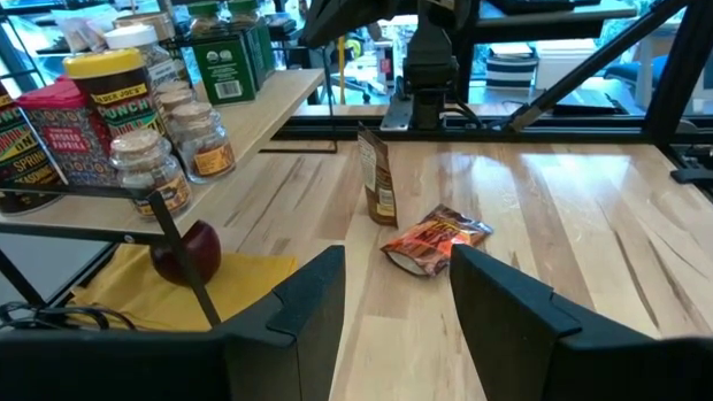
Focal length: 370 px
Input: Pixel (x=343, y=200) — depth (cm)? Return JSON.
Output: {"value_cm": 54.0}
Input: Quick one: depth of pixel (x=362, y=325) (cm)? Return JSON.
Output: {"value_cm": 35.9}
Input: Tell me the distance from the camera to pixel (x=319, y=72). Answer in cm. Return JSON.
Output: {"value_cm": 57.0}
Input: Tell me the distance from the viewpoint to pixel (x=2, y=180). Answer in cm. Return JSON.
Output: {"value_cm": 28.1}
